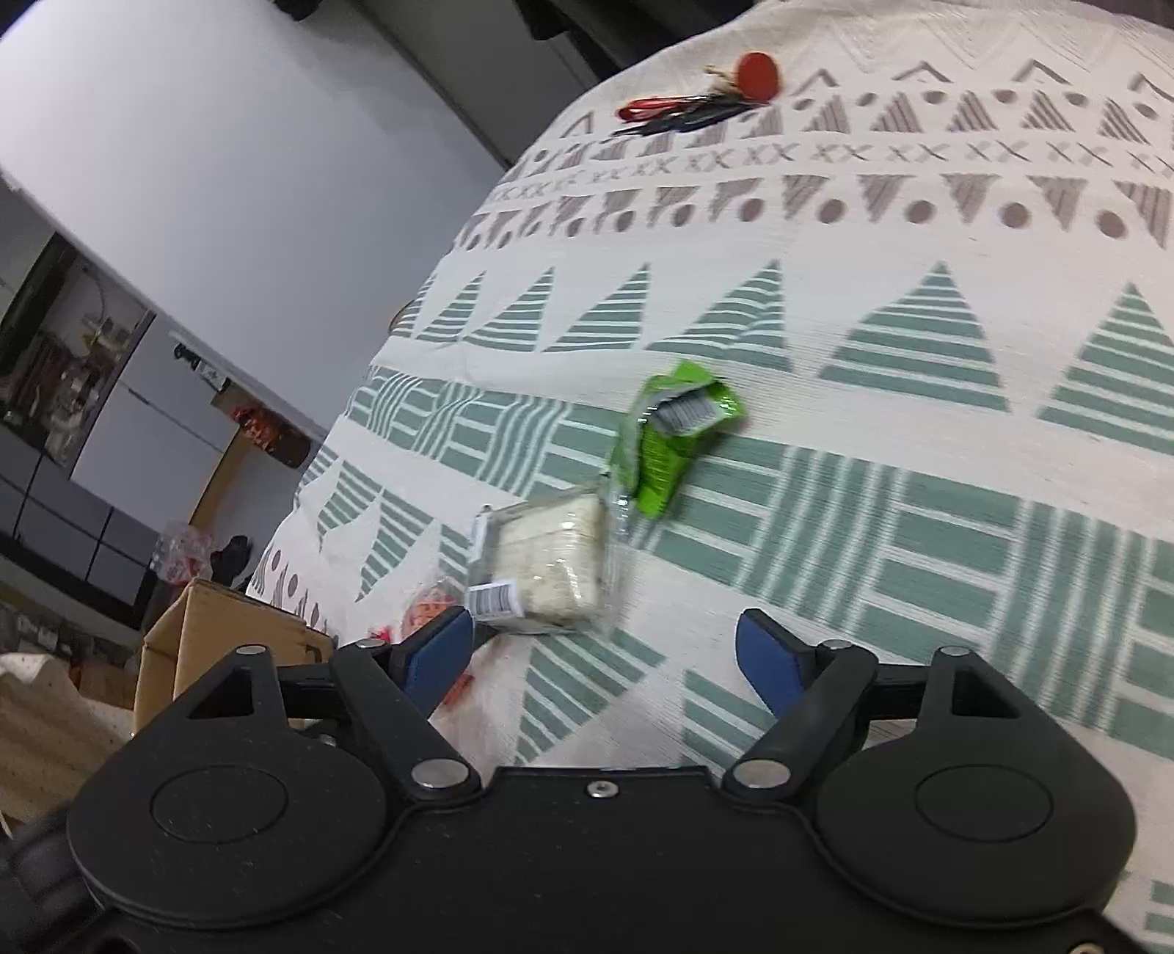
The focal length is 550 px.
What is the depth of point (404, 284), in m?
1.31
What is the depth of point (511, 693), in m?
0.20
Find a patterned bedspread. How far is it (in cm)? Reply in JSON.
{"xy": [919, 256], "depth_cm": 18.2}
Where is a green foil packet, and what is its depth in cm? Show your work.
Pixel: (682, 405)
Edge pixels: (621, 485), (714, 377)
Size in pixels = sqrt((714 - 621)^2 + (485 - 377)^2) = 143 px
True size ≈ 5.3 cm
Depth = focal length * true size / size in pixels = 550 * 5.3 / 143 = 20.4 cm
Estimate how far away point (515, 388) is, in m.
0.29
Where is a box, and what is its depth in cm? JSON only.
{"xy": [210, 621], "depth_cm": 21.9}
